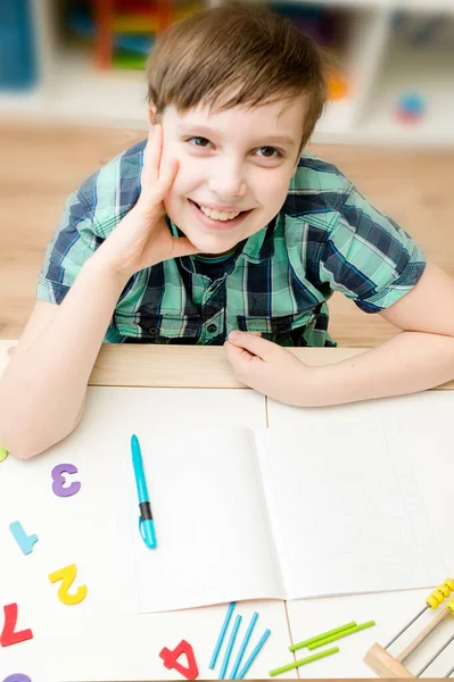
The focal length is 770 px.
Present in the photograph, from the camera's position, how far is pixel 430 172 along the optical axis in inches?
89.7

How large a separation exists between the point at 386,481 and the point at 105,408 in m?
0.31

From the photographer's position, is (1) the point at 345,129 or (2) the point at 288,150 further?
(1) the point at 345,129

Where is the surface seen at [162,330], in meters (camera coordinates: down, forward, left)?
(-0.01, 1.01, 0.09)

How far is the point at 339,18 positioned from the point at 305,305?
164cm

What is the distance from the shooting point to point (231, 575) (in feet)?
2.24

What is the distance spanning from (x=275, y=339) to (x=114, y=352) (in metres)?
0.26

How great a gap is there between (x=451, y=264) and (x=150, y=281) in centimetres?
117

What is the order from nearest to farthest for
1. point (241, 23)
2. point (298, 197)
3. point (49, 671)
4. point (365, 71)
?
1. point (49, 671)
2. point (241, 23)
3. point (298, 197)
4. point (365, 71)

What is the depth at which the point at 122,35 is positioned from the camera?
2.33 metres

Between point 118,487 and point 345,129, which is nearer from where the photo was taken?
point 118,487

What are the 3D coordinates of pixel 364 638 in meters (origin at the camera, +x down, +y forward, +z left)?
(0.26, 0.67, -0.12)

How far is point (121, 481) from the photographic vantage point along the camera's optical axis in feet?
2.46

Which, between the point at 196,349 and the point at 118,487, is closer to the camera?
the point at 118,487

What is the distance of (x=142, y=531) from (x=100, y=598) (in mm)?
71

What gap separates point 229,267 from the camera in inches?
36.7

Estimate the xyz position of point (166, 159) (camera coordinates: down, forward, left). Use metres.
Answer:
(-0.18, 0.77, 0.06)

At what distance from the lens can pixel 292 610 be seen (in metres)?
0.68

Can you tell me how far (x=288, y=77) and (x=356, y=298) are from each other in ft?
1.06

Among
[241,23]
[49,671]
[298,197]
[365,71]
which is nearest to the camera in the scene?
[49,671]

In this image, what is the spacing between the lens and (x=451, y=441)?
84 centimetres

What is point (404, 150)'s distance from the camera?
237cm

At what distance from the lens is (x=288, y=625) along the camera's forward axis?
667mm
